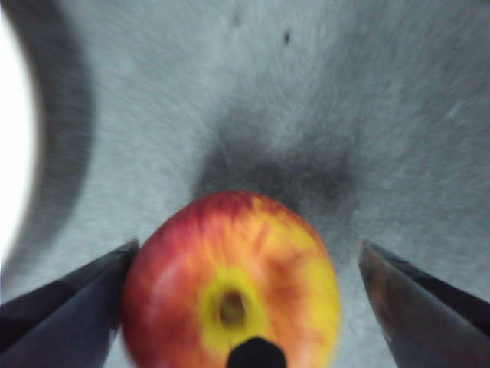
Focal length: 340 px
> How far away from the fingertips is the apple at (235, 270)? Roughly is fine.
~4 cm
